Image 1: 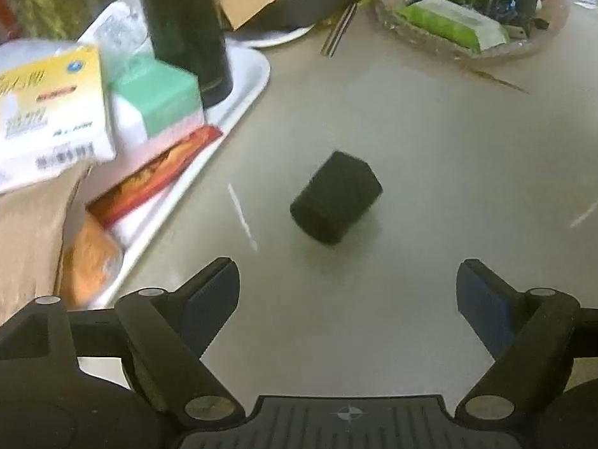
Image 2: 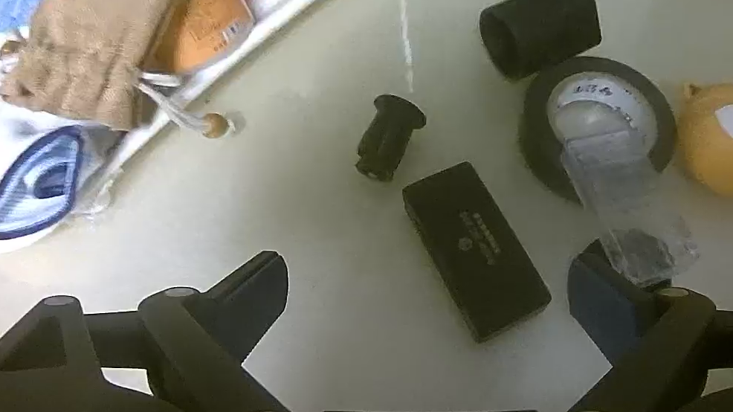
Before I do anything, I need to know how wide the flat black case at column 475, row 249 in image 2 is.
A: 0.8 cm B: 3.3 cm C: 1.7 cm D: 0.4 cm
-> B: 3.3 cm
